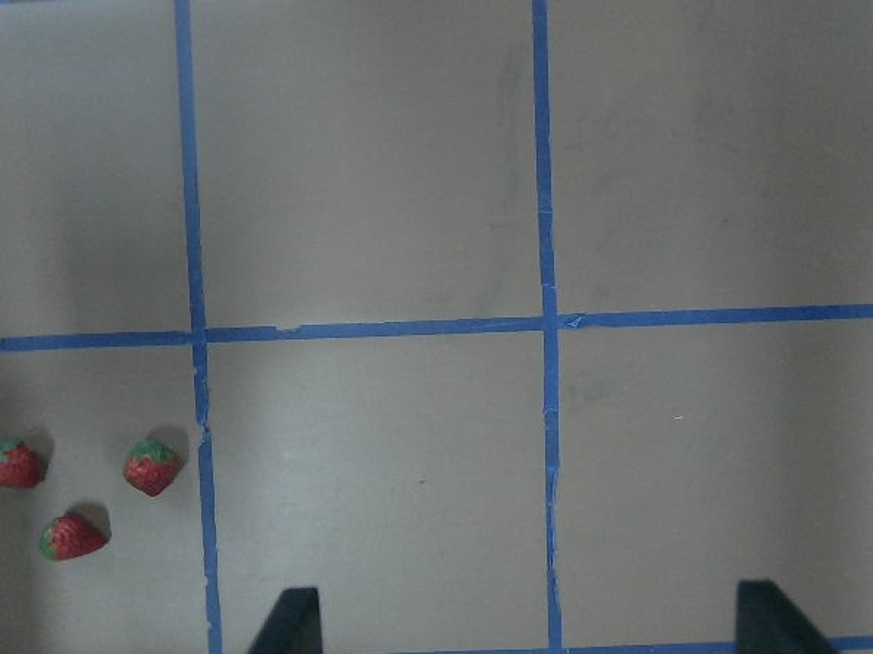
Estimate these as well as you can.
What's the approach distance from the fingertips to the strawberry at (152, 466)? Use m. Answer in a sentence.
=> Along the tool axis, the strawberry at (152, 466) sits beyond the tool tip by 0.28 m.
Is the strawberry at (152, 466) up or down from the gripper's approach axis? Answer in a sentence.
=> For pointing at the strawberry at (152, 466), the required vertical shift in the tool frame is down.
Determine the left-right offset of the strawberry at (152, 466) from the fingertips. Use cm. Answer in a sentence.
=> The left/right gap between the gripper fingers and the strawberry at (152, 466) measures 23 cm left.
